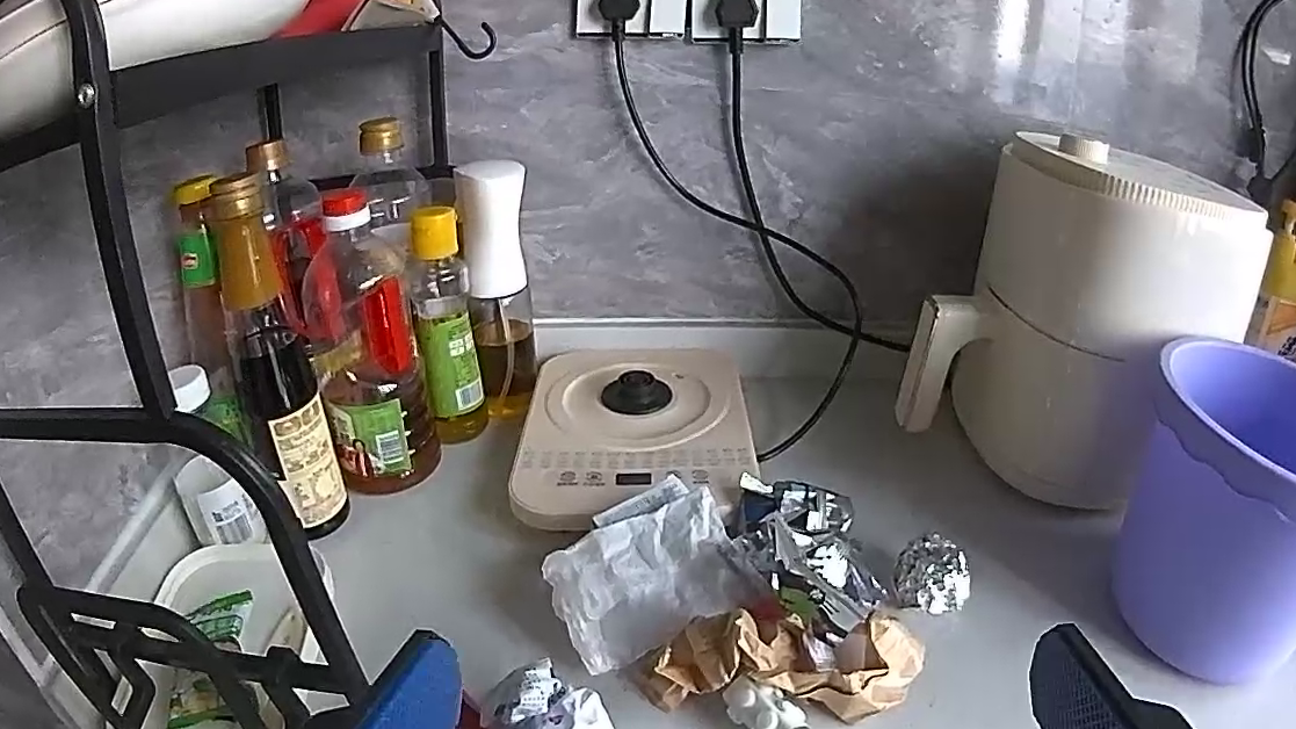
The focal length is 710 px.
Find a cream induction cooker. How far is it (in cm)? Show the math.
Location: (616, 421)
Edge pixels: (517, 449), (746, 414)
Apparent span = √((746 - 517)² + (449 - 414)²) = 232 px
Physical span ≈ 17.6 cm
Distance = focal length × physical span / apparent span = 710 × 17.6 / 232 = 53.9 cm
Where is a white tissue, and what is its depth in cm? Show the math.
Location: (636, 579)
Edge pixels: (562, 621), (727, 538)
Apparent span = √((727 - 562)² + (621 - 538)²) = 185 px
Physical span ≈ 10.3 cm
Distance = focal length × physical span / apparent span = 710 × 10.3 / 185 = 39.5 cm
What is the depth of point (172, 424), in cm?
19.0
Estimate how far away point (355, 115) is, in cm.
48.9
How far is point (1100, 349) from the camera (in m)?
0.435
